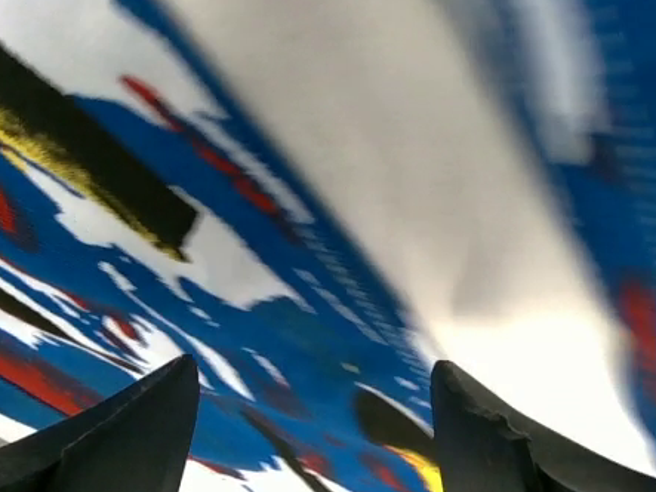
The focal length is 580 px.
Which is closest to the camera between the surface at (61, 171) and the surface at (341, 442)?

The surface at (61, 171)

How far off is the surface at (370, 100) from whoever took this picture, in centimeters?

11.5 cm

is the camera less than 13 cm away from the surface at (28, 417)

Nope

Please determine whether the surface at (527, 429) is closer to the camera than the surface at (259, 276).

Yep

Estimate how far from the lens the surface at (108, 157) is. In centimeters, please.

13.2 cm

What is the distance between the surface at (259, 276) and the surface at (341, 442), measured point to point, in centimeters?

9.7 cm

